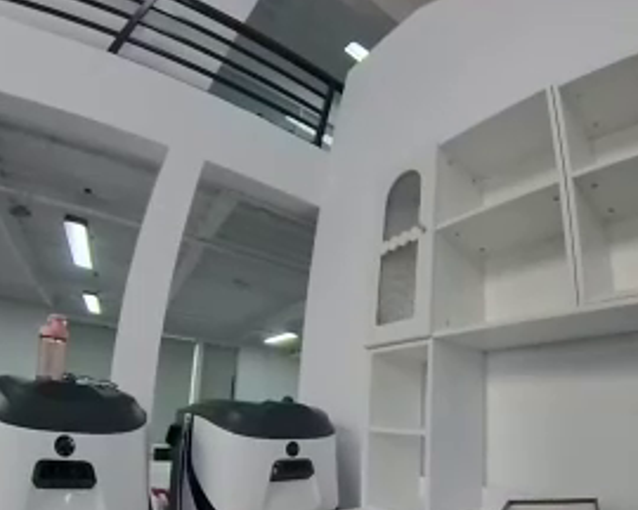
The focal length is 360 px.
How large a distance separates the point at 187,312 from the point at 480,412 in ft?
16.850

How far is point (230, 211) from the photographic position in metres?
2.755

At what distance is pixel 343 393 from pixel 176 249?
3.608 ft

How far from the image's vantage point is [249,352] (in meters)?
6.569

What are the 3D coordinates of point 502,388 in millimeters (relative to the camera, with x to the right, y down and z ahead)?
(492, 365, 850)

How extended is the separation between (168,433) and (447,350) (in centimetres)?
117.6

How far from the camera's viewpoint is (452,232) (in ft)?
3.153

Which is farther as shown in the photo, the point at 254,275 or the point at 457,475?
the point at 254,275

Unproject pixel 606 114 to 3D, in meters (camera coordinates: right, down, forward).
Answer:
(0.717, -0.432, 0.754)

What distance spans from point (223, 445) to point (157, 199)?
4.327 feet

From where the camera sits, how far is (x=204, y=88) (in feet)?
8.063

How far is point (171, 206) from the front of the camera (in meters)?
1.966

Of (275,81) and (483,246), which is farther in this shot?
(275,81)

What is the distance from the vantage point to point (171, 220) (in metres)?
1.945

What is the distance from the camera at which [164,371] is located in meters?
6.131

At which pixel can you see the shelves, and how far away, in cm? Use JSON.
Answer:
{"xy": [584, 199], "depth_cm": 65.9}

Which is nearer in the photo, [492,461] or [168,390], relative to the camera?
[492,461]

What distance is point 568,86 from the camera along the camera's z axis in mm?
737
